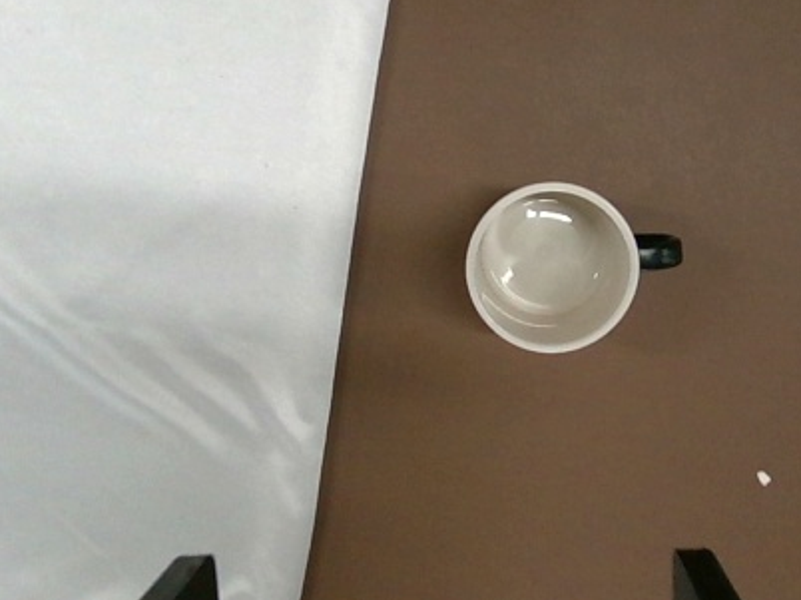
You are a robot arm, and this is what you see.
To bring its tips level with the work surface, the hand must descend 35.0 cm.
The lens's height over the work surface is 50.4 cm.
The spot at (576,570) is 0.0 cm above the work surface.
